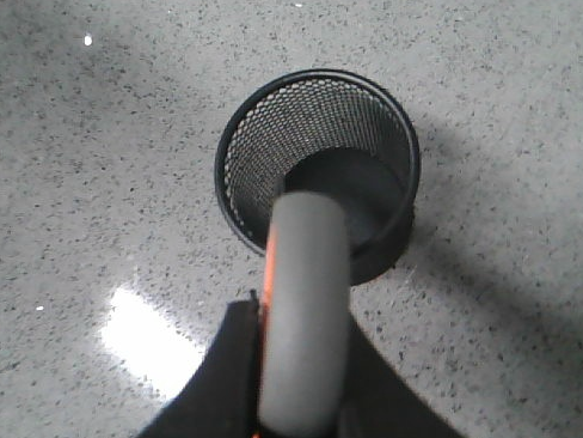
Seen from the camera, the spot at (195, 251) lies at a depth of 35.5 cm.
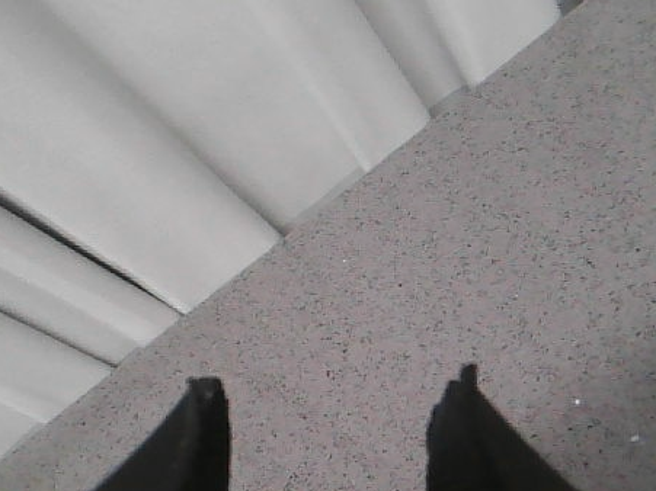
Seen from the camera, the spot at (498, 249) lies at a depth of 49.7 cm.
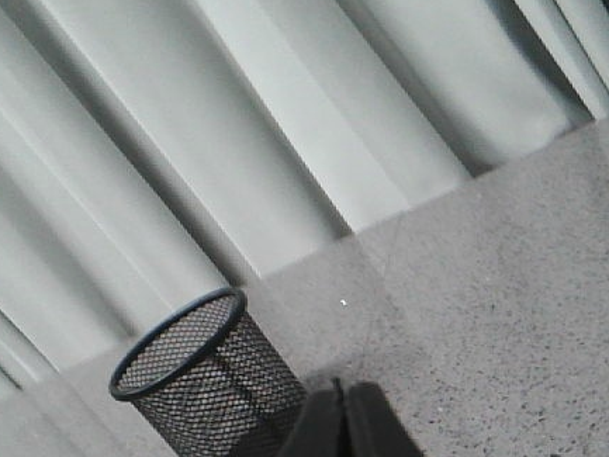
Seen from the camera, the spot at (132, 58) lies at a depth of 65.3 cm.
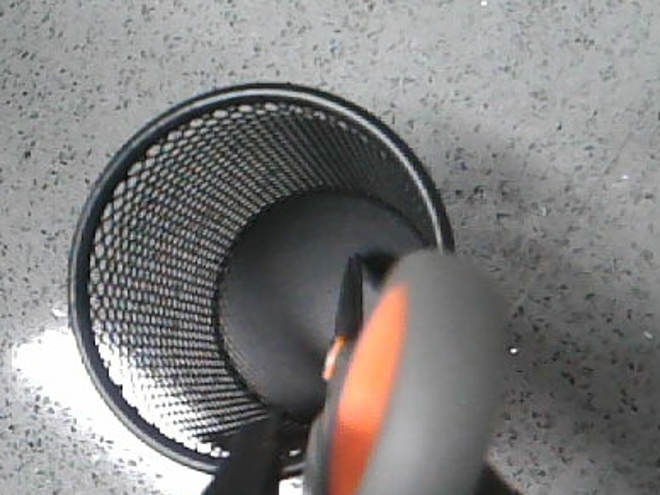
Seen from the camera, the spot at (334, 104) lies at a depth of 19.2 cm.
